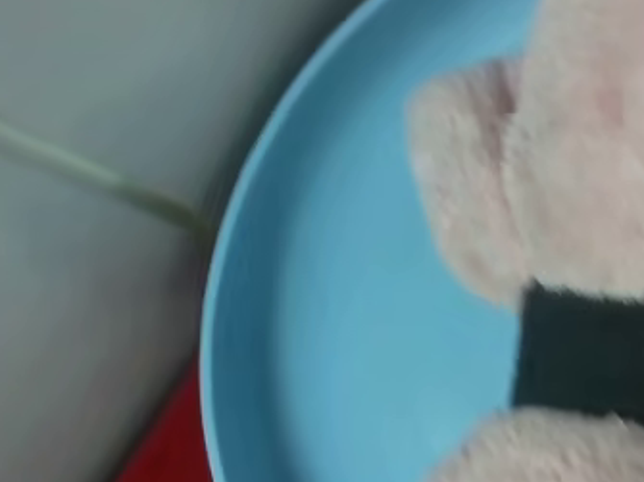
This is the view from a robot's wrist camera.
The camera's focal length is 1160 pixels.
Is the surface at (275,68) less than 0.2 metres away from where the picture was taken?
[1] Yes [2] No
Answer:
[2] No
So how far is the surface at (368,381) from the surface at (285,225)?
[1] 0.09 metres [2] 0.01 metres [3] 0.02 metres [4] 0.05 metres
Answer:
[4] 0.05 metres
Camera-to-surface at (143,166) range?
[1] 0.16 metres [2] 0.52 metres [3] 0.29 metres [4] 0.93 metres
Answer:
[3] 0.29 metres
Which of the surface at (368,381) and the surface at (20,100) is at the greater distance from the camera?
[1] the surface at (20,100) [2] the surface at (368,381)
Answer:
[2] the surface at (368,381)
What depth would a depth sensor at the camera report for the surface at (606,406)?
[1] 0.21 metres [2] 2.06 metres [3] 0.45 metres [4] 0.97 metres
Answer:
[1] 0.21 metres
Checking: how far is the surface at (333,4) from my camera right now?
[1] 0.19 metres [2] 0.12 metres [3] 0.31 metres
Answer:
[3] 0.31 metres
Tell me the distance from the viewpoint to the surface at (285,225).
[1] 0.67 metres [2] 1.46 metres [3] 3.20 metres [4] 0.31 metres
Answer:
[4] 0.31 metres
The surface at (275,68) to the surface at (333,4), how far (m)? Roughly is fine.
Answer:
0.02 metres
